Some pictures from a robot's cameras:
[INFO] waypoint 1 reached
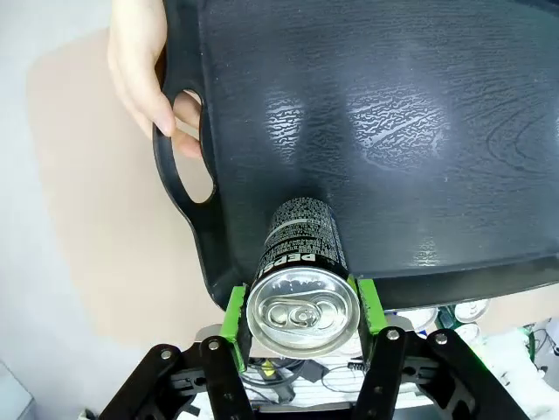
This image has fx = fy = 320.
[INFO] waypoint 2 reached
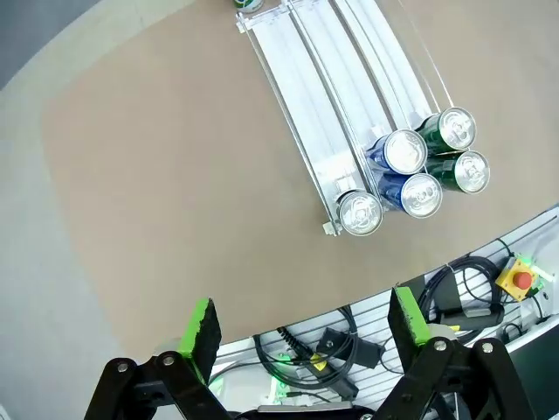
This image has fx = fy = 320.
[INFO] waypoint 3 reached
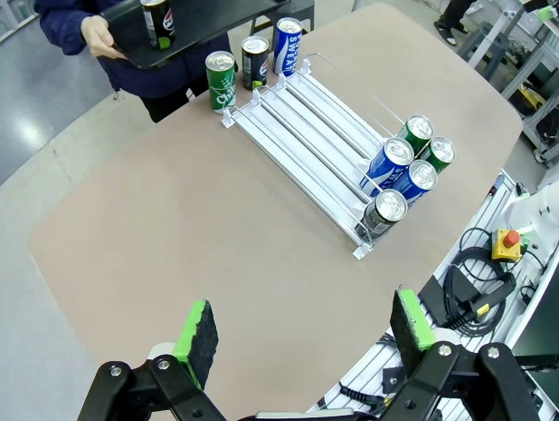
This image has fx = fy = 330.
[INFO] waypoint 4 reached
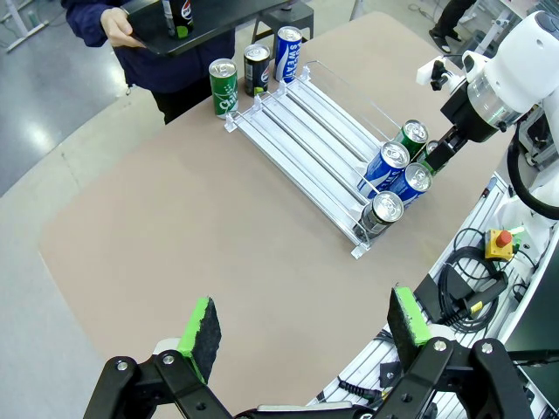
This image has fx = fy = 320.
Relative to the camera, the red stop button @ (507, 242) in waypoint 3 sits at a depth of 69 cm.
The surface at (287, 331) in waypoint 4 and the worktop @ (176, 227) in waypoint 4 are 28 cm apart.
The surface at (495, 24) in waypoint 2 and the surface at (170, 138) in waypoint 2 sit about 64 cm from each other.
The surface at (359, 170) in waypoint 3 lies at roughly 63 cm from the camera.
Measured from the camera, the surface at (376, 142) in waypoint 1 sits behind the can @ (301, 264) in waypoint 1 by 11 cm.
